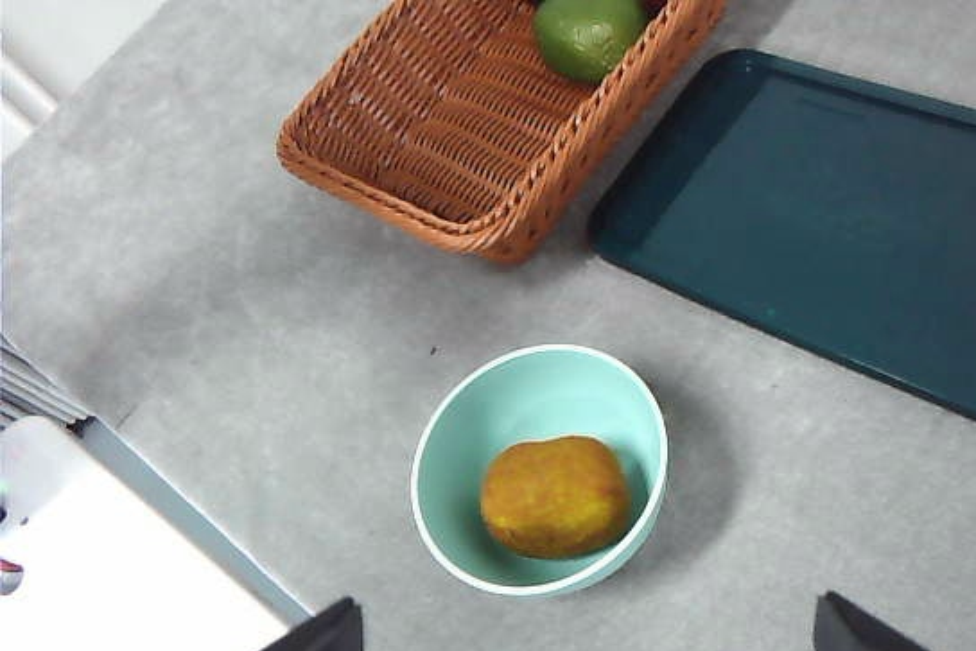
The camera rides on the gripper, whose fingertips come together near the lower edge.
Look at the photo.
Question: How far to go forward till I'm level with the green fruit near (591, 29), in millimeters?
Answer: 413

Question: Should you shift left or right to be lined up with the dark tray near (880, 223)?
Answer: right

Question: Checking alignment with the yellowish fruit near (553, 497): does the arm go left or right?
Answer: left

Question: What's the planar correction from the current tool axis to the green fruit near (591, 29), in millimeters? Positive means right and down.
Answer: (2, -117)

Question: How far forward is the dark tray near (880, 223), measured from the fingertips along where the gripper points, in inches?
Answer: 12.8

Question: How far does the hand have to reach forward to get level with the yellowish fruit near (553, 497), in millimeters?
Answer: 219

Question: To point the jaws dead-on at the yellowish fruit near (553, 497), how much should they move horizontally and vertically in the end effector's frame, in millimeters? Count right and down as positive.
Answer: (-16, 86)

